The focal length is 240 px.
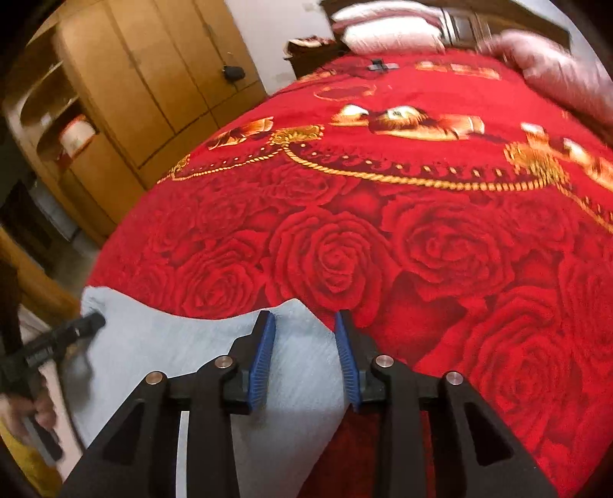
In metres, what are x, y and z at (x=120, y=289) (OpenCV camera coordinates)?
(-0.212, 0.037, 0.205)

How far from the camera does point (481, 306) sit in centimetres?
9.5

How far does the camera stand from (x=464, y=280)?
0.11 m

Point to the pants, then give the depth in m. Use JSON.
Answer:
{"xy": [184, 344], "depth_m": 0.121}

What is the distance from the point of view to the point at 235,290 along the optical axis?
149 mm

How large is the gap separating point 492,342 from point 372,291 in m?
0.07

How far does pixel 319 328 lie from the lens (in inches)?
4.40

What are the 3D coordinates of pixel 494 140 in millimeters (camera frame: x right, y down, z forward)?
(200, -124, 168)

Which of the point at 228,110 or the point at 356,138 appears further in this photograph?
the point at 228,110

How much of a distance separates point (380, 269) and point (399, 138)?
16.1 centimetres

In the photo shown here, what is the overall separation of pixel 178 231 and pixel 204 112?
1879 millimetres

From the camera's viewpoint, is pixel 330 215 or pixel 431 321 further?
pixel 330 215

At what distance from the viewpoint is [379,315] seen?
11.2cm

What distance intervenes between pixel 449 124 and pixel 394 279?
0.724ft

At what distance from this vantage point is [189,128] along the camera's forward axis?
1472mm

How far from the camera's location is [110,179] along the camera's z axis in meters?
1.13

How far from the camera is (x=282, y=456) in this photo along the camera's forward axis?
3.07 inches

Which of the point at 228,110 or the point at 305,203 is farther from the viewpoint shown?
the point at 228,110
